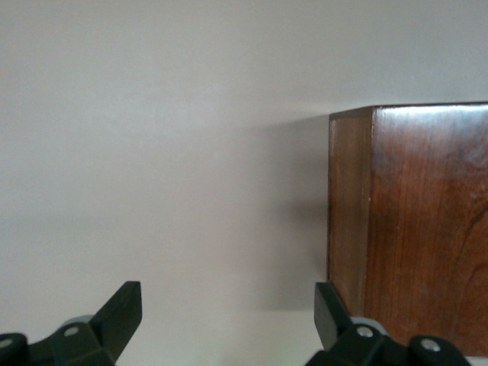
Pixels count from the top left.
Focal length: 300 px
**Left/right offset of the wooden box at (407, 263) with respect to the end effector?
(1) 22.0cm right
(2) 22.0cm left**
1

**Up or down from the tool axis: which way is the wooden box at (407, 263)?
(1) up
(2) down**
2

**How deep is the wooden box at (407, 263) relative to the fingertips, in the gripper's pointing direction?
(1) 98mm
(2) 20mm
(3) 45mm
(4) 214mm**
4

